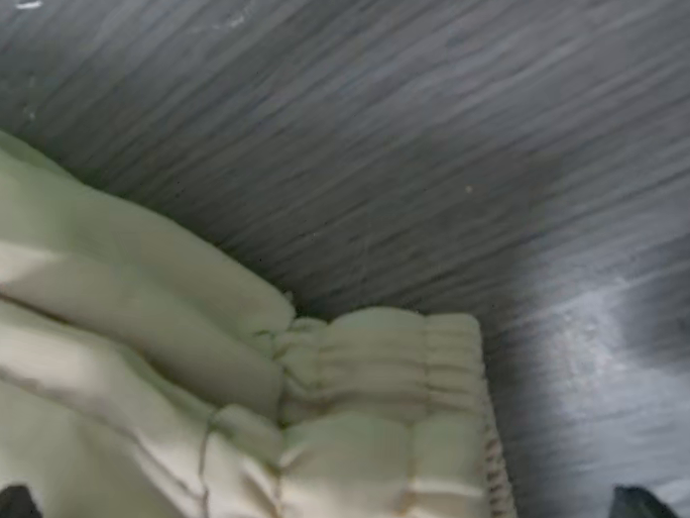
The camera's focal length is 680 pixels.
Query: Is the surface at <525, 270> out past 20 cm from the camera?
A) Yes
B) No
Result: B
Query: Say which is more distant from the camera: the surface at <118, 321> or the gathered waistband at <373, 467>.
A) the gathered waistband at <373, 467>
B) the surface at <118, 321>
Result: B
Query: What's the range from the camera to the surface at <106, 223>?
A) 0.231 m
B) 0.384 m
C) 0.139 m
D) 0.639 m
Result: C
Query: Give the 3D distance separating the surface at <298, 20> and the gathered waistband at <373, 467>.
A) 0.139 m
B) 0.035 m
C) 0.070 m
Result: C
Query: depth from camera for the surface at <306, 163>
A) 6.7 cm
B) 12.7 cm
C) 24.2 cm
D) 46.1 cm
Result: B
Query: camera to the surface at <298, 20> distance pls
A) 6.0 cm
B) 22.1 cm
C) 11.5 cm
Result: C
